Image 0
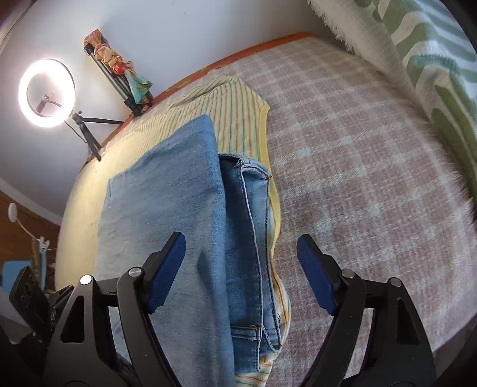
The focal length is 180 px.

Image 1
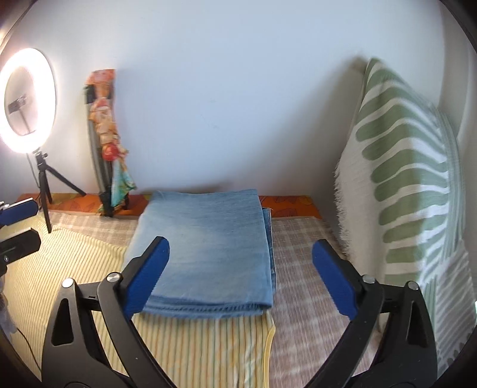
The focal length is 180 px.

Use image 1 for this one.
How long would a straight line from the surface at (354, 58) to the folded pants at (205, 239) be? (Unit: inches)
20.2 inches.

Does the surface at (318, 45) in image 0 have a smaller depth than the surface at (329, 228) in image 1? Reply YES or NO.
YES.

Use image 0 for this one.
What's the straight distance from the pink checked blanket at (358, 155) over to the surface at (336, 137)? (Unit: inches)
1.2 inches.

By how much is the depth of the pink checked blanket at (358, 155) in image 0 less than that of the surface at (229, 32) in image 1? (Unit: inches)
4.0 inches.

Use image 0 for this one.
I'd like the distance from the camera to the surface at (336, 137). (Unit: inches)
6.6 inches.

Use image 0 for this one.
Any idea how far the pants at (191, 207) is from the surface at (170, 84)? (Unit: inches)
19.5 inches.

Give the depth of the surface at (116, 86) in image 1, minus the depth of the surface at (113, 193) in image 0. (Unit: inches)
1.8 inches.

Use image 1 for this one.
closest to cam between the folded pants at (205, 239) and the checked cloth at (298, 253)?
The folded pants.

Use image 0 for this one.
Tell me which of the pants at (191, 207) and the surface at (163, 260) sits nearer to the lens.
The surface at (163, 260).

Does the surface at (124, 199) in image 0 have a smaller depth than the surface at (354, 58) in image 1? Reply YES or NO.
YES.

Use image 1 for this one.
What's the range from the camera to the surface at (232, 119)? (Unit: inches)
14.4 inches.

